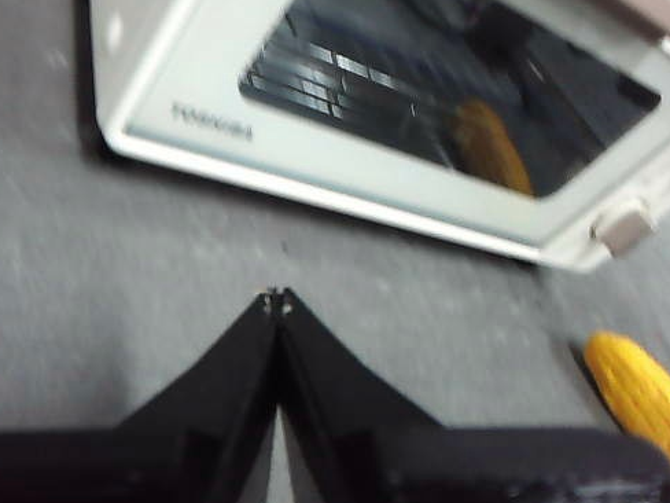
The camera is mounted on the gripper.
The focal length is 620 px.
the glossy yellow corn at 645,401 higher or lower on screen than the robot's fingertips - lower
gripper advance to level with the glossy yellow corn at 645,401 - 19.8 cm
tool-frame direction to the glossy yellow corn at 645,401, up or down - down
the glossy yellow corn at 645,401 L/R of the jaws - right
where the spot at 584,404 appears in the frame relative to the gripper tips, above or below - below
